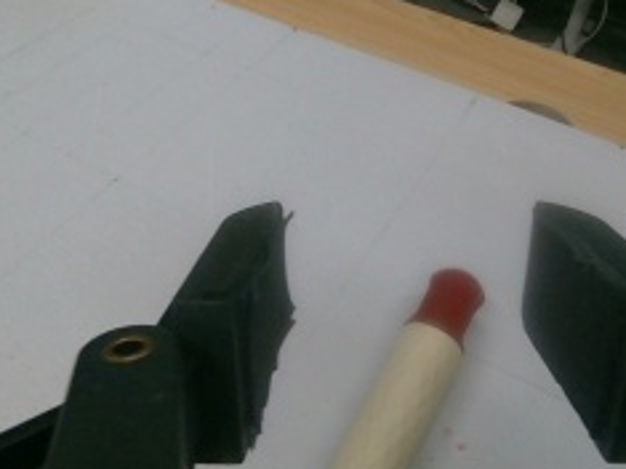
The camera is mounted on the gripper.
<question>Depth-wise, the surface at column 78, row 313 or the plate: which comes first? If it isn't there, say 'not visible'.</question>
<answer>not visible</answer>
<question>depth of the surface at column 379, row 38
(Unit: meters)</question>
<answer>0.379 m</answer>
<question>depth from camera for the pale wooden handle
(Unit: meters)
If it isn't there, say 'not visible'.</question>
<answer>0.174 m</answer>
<question>I want to know how far the surface at column 81, row 153 is from the surface at column 225, row 113. (Unit: meters)</question>
<answer>0.072 m</answer>
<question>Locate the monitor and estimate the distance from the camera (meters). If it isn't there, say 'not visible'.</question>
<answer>not visible</answer>
